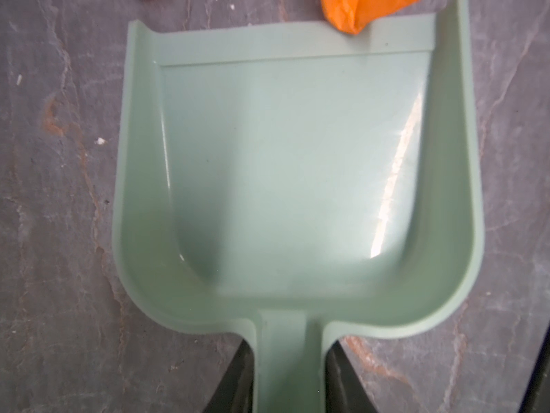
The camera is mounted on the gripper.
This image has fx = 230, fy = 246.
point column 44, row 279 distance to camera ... 14 centimetres.
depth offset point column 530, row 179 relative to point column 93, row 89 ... -3 centimetres.
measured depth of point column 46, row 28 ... 13 centimetres.
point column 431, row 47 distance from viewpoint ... 10 centimetres.
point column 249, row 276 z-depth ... 12 centimetres.
